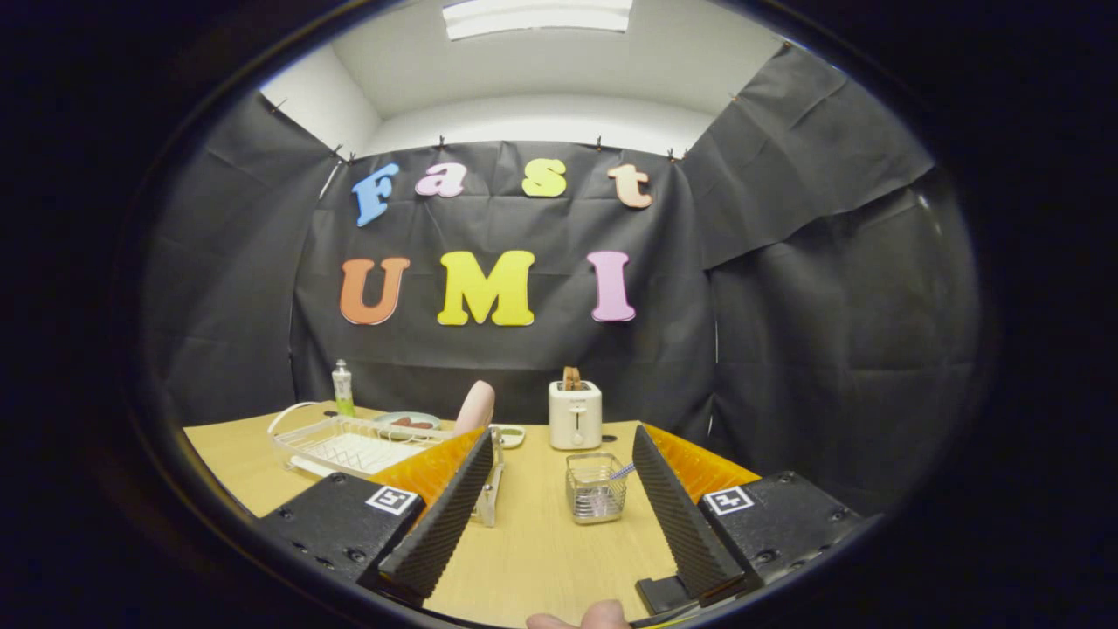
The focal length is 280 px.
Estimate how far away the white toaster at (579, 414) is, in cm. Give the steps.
Real span ≈ 11.8 cm
Opposite edges: (548, 414), (601, 414)
Span in the image = 601 − 548 = 53 px
Distance = focal length × real span ÷ span in the image = 280 × 11.8 ÷ 53 = 62.3 cm
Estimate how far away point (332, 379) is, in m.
0.79
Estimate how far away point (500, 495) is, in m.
0.36
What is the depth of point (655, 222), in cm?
104.8
